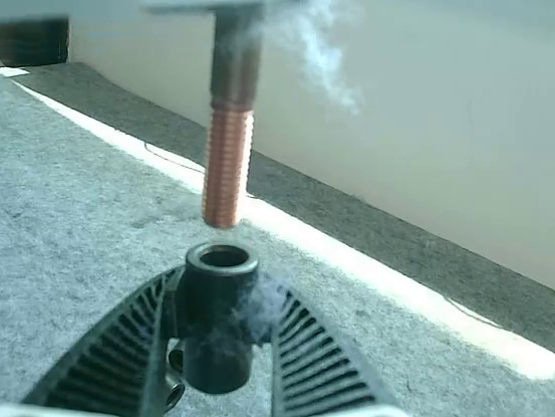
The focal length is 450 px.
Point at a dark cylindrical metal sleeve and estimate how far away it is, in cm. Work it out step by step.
Location: (219, 278)
Edges: (210, 393), (221, 245)
Span in the image = sqrt((221 - 210)^2 + (393 - 245)^2) = 148 px
Physical span: about 3.6 cm
Depth = focal length * physical span / span in the image = 450 * 3.6 / 148 = 10.9 cm
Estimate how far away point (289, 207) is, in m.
0.458
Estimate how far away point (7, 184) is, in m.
0.395
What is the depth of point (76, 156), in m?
0.466
